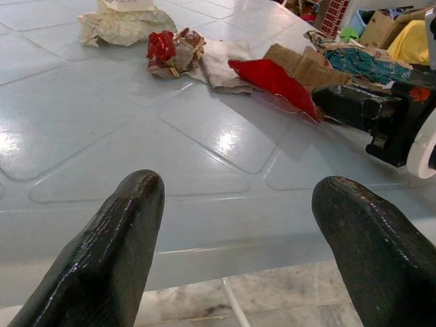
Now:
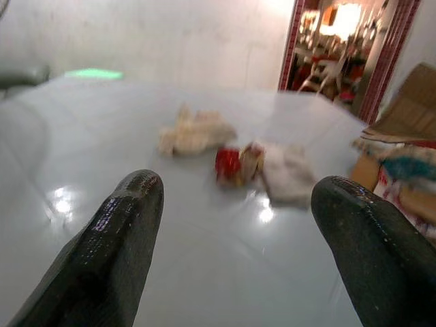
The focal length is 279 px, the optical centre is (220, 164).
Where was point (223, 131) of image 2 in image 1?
[158, 20]
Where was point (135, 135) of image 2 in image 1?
[51, 25]
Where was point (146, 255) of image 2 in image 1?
on the gripper
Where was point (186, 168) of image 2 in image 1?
[114, 59]
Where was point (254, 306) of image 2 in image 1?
[179, 180]
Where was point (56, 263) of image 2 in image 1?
on the gripper
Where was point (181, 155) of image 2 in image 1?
[108, 45]
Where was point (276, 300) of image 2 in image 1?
[205, 174]
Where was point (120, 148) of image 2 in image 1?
[30, 38]
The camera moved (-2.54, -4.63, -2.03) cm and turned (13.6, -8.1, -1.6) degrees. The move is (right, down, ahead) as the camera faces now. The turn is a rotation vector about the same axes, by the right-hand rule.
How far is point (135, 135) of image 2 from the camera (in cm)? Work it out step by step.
Match in image 1: (51, 25)
Lens distortion: small
Corrected for the turn = (51, 25) rotated by (-13.6, 8.1, 1.6) degrees = (114, 103)
Disparity in y = 103 − 135 = -32 px
Pixels from centre = 103 − 164 = -61 px
Depth = (focal length × move down − pixels from centre × move ahead) / disparity = (279 × (-4.63) − (-61) × (-2.03)) / (-32) = (-1291.77 − 123.83) / (-32) = -1415.6 / (-32) = 44.2 cm
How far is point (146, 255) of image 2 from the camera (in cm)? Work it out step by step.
Match in image 1: it moves with the camera, so can't triangulate
Estimated depth ≈ 8.0 cm
